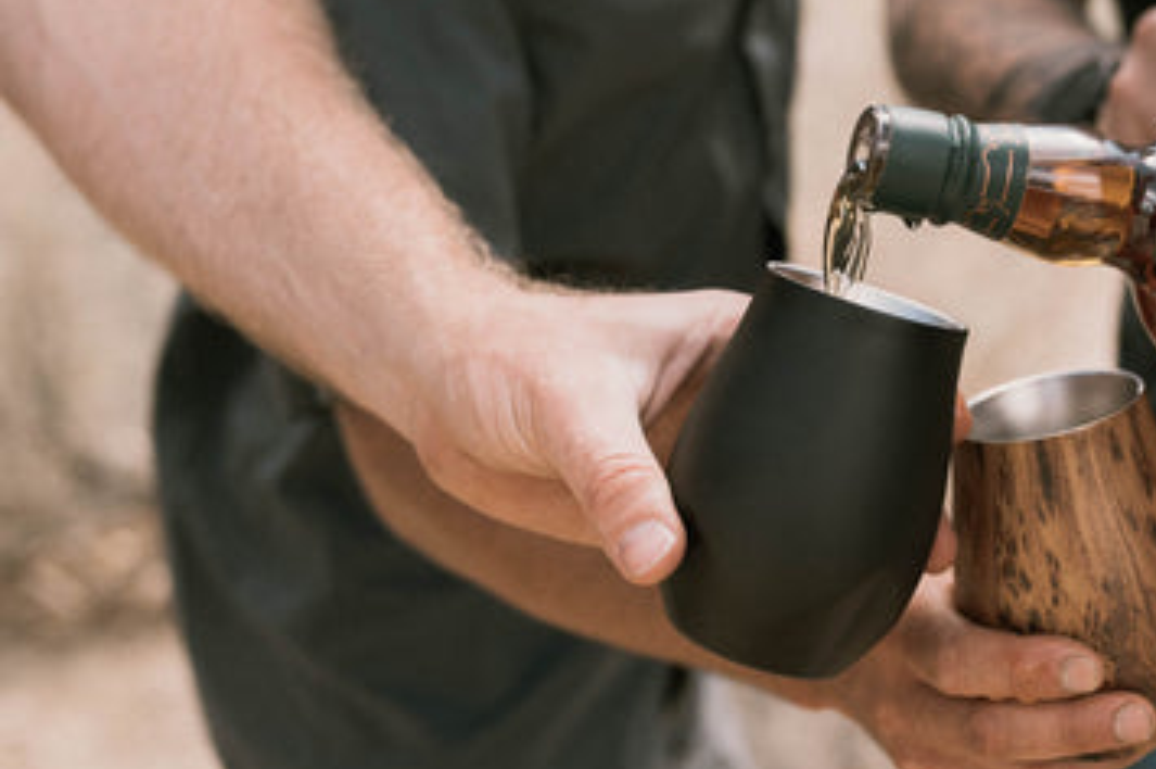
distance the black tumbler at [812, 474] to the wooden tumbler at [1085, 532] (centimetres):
9.4
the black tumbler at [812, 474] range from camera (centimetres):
70.4
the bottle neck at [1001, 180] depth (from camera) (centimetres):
72.5
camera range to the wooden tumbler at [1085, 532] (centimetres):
74.8
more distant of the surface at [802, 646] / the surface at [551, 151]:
surface at [551, 151]
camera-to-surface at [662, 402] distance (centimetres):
79.3
